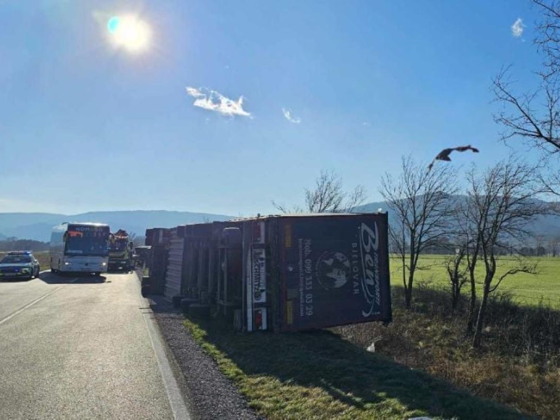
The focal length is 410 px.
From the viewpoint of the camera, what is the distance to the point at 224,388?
6056 mm

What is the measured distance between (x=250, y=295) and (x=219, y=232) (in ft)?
10.1

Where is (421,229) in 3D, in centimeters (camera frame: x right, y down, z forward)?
(718, 98, 2058)

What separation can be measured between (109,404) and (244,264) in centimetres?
480

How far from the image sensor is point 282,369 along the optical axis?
6858mm

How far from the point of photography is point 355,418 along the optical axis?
4.76m

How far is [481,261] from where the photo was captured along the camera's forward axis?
19211 mm

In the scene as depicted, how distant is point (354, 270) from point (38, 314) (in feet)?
32.3

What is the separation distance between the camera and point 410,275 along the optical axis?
69.3ft

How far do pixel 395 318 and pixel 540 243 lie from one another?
7569mm

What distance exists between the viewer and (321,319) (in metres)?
9.28

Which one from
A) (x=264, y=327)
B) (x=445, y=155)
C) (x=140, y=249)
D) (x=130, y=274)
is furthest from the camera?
(x=140, y=249)

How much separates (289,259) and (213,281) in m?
4.29

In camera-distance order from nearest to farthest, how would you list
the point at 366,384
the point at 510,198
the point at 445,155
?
the point at 366,384, the point at 445,155, the point at 510,198

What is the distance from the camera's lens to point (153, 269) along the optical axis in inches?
782

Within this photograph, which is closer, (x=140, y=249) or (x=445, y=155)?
(x=445, y=155)

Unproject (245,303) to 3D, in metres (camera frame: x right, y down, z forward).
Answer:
(-0.83, 2.23, 9.74)

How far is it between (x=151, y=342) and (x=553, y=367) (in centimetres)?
1135

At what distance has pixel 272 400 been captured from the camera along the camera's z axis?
5.52 m

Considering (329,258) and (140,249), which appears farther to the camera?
(140,249)

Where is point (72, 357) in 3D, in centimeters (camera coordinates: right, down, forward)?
(-394, 279, 777)

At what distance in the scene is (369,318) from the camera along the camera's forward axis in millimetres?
9910
